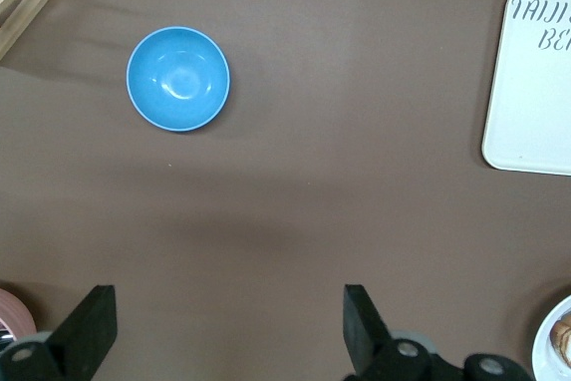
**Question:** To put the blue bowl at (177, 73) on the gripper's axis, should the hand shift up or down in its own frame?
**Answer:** up

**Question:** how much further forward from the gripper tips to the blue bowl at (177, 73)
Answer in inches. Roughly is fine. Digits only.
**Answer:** 15

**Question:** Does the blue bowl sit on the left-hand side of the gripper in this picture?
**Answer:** yes

